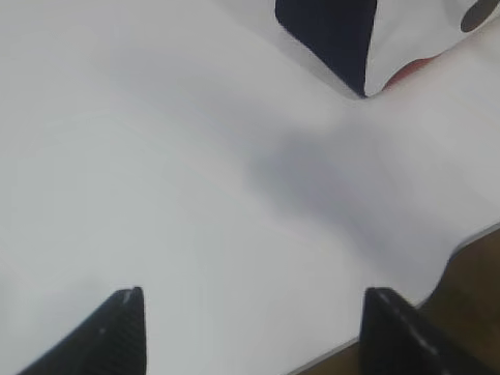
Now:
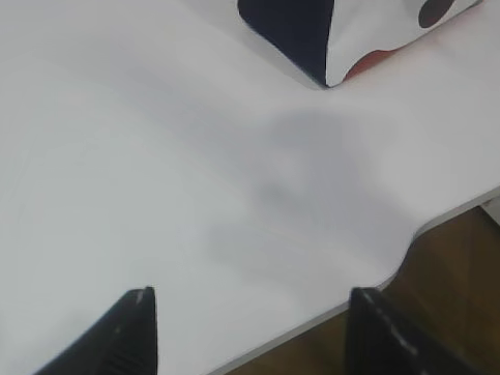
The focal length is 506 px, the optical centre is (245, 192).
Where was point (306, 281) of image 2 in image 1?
[347, 301]
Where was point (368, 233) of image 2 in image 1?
[407, 252]
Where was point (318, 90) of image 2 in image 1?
[356, 100]
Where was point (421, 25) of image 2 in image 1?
[463, 30]
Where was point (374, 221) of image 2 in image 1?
[413, 239]
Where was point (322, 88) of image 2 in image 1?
[361, 98]
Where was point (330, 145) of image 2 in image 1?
[369, 159]
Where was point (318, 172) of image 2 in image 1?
[357, 188]
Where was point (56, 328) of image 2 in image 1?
hidden
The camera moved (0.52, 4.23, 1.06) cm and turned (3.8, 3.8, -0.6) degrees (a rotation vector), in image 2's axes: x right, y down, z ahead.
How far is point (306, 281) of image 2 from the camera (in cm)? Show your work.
In image 1: (347, 301)
Lens distortion: small
With the camera's turn undone = (347, 301) rotated by (-3.8, -3.8, 0.6) degrees = (313, 336)
Parallax in y = 336 - 281 = 55 px
Pixels from centre = 336 - 192 = 144 px
Depth = (focal length * move down - pixels from centre * move ahead) / parallax = (506 * 4.23 - 144 * 1.06) / 55 = (2140.38 - 152.64) / 55 = 1987.74 / 55 = 36.1 cm
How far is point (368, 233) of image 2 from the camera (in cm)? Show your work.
In image 1: (407, 252)
Lens distortion: small
With the camera's turn undone = (407, 252) rotated by (-3.8, -3.8, 0.6) degrees = (371, 286)
Parallax in y = 286 - 233 = 53 px
Pixels from centre = 286 - 192 = 94 px
Depth = (focal length * move down - pixels from centre * move ahead) / parallax = (506 * 4.23 - 94 * 1.06) / 53 = (2140.38 - 99.64) / 53 = 2040.74 / 53 = 38.5 cm
